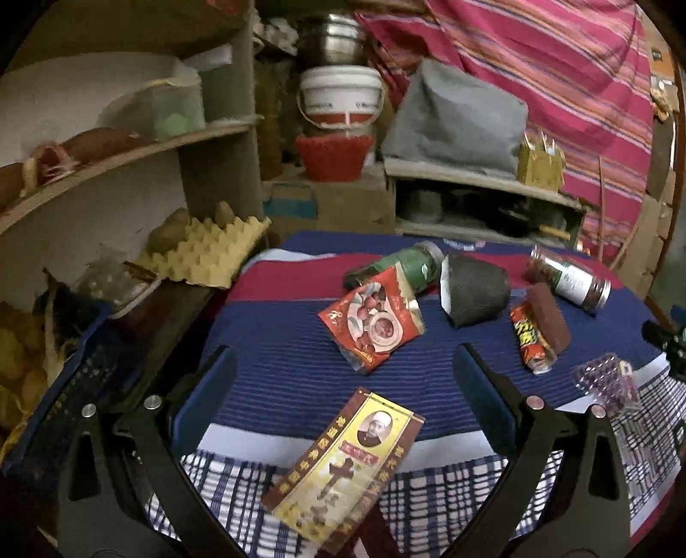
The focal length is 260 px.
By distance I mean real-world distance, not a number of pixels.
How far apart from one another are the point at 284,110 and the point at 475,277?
35.95 inches

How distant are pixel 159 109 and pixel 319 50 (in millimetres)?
629

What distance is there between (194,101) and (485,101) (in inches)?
32.09

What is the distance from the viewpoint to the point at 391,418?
0.17m

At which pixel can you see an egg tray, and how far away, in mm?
(206, 251), 548 mm

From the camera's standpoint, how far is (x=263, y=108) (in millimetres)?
674

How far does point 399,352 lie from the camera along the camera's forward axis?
0.825 feet

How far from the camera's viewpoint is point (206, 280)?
482 millimetres

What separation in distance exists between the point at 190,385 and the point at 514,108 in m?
0.99

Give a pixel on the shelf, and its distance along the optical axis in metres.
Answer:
(131, 156), 0.245 metres

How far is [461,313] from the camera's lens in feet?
0.87

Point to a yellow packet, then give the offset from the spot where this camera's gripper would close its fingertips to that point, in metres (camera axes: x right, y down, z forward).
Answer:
(343, 464), offset (0.001, 0.090, 0.011)

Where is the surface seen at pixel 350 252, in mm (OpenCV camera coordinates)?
(11, -32, 394)

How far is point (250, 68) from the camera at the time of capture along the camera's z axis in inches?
18.80

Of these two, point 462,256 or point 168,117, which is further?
point 168,117

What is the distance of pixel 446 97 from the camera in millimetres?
654

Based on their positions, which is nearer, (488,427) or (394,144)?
(488,427)

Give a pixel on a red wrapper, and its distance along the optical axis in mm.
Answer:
(373,318), 245 mm

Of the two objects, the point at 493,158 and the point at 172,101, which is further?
the point at 493,158

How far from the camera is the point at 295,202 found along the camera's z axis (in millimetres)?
684

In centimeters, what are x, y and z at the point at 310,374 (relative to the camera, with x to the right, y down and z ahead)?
(-3.0, 9.2, 23.0)
